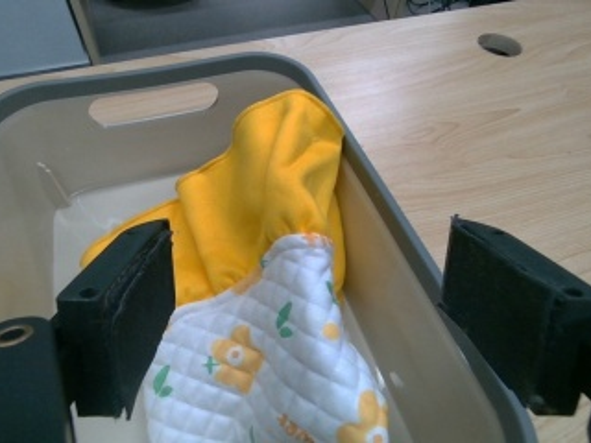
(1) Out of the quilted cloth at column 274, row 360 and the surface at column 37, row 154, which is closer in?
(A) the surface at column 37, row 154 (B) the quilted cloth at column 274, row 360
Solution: (B)
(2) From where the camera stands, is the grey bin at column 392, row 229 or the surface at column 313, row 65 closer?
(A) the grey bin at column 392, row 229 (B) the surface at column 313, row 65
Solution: (A)
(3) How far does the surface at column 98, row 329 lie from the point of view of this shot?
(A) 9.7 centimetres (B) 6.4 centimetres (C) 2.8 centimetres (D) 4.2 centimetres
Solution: (B)
